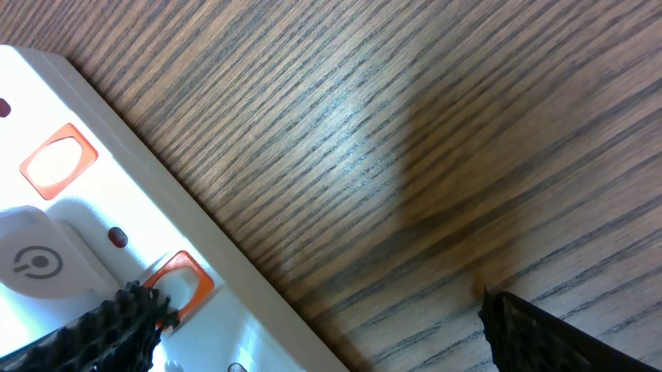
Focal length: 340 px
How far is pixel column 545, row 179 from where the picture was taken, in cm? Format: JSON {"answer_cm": 9.5}
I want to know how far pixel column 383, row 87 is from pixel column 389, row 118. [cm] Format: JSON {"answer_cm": 0.9}
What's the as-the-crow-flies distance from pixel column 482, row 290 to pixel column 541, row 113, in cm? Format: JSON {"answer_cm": 5.5}
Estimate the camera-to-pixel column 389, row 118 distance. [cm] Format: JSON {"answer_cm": 10.2}
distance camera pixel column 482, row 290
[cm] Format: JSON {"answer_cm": 10.4}
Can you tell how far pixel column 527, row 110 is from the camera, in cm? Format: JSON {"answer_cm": 9.3}
